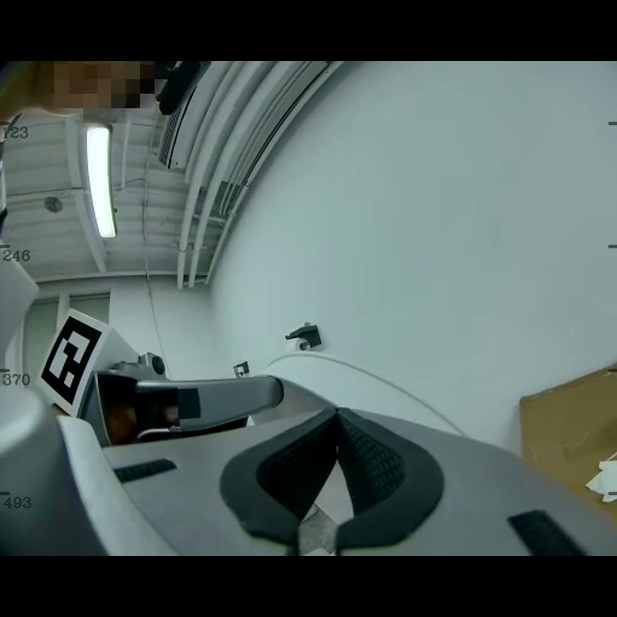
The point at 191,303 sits 257.6 centimeters from the camera.
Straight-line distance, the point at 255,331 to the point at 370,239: 114.5 centimeters.
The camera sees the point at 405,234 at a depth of 53.5 centimeters.
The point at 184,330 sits 238.1 centimeters from the camera.
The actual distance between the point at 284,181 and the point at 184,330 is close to 233.4 centimeters.
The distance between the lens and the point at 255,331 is 146.5 centimeters.
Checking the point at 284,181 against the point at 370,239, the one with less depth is the point at 370,239.
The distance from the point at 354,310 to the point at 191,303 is 269.9 centimeters.
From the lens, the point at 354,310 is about 71.4 centimeters away.
